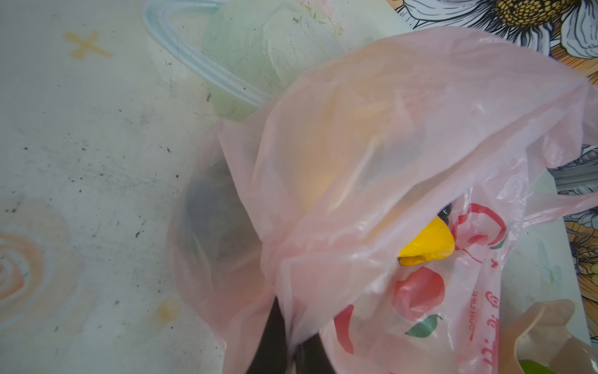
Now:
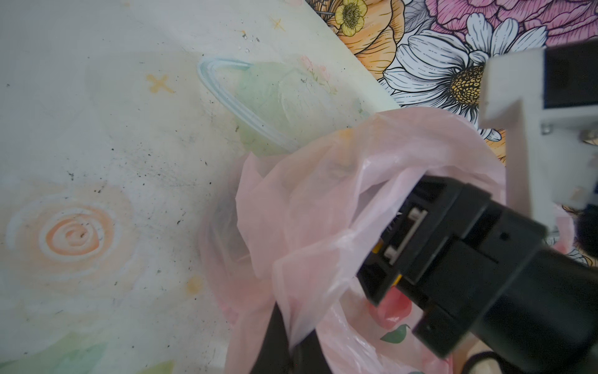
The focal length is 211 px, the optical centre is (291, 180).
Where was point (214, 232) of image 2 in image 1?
[189, 239]
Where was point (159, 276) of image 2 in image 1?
[118, 309]
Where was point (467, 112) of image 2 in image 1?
[517, 38]
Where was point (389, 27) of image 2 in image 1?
out of view
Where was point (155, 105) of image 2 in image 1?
[84, 77]
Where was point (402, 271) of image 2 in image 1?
moved
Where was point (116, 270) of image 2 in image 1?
[54, 312]
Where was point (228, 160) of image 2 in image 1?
[200, 141]
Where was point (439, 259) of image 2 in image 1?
moved
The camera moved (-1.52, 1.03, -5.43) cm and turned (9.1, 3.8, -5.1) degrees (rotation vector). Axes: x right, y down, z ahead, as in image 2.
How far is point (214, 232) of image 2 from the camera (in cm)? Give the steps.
Same point in image 1: (189, 239)
Lens distortion: small
Corrected for the turn = (189, 239) rotated by (-9.1, -3.8, 5.1) degrees = (158, 269)
Shift in x = 158 - 214 = -56 px
Pixels from centre = 158 - 291 = -133 px
Depth = (focal length * move right - pixels from centre * move ahead) / shift = (211 * (-1.52) - (-133) * (-5.43)) / (-56) = (-320.72 - 722.19) / (-56) = -1042.91 / (-56) = 18.6 cm
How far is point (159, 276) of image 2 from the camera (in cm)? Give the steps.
Same point in image 1: (118, 309)
Lens distortion: small, but non-square pixels can throw off triangulation
Depth ≈ 15.6 cm
